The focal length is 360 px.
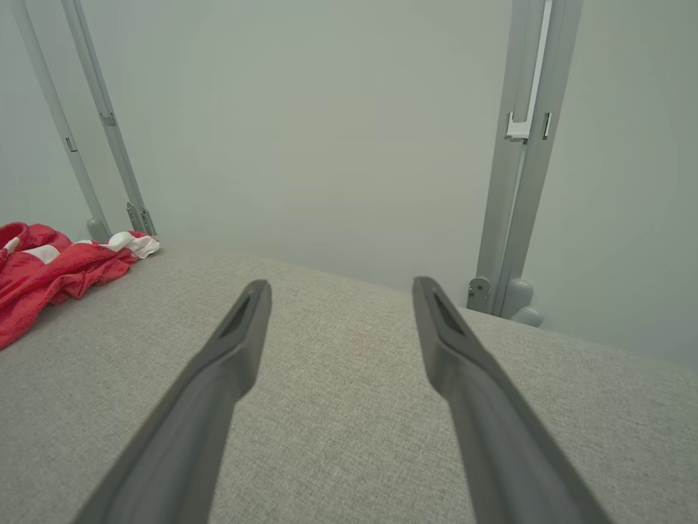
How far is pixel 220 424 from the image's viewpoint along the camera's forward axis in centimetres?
7.2

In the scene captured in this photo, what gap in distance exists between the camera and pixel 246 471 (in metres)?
0.21

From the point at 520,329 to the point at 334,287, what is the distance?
0.19m

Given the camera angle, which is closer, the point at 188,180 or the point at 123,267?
the point at 123,267

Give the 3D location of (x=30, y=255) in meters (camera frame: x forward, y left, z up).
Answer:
(0.378, 0.360, 0.008)

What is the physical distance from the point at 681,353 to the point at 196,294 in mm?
681

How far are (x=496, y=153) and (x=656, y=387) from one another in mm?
366

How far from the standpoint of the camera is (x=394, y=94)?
561 mm

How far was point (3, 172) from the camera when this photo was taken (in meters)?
0.75

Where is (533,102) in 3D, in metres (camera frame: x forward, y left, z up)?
(0.491, -0.249, 0.214)

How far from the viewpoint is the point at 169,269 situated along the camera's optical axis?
1.444 ft

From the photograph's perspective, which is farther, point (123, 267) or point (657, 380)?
point (123, 267)

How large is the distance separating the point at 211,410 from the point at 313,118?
25.45 inches

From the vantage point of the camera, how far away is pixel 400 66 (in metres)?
0.54

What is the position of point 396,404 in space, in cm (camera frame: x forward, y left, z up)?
(24.8, -3.3, -9.8)

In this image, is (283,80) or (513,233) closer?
(513,233)

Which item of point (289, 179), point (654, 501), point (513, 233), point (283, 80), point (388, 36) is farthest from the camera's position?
point (289, 179)

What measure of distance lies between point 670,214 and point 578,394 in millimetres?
369

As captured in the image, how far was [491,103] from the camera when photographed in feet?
1.66

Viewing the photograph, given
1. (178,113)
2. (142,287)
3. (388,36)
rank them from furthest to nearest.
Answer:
(178,113) > (388,36) > (142,287)

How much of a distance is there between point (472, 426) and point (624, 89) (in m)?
0.54

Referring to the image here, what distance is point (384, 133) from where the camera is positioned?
598mm

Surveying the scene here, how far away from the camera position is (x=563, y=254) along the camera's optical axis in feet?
1.85
